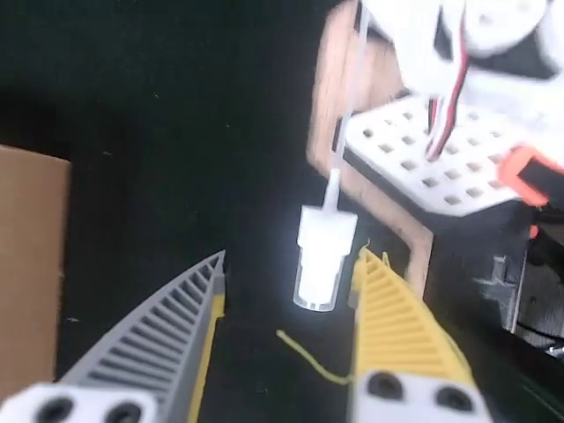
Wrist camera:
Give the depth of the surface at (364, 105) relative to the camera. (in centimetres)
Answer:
18.8
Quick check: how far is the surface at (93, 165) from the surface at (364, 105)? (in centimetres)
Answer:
13.4
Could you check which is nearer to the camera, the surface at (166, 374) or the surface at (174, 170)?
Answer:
surface at (166, 374)
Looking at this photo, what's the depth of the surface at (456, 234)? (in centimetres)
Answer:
18.2
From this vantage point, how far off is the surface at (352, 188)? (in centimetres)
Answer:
18.8
